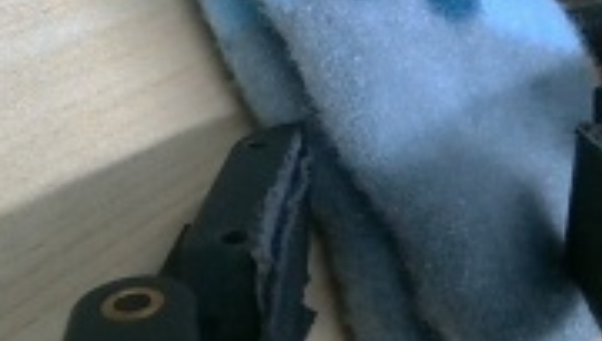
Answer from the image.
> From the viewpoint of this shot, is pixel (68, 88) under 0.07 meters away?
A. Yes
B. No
B
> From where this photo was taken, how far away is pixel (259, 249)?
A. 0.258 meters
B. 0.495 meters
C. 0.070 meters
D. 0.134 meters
C
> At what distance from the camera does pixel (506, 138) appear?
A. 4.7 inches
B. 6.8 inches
A
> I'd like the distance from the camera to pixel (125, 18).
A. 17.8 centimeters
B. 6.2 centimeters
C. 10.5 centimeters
C
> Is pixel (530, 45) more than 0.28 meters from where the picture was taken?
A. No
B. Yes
A
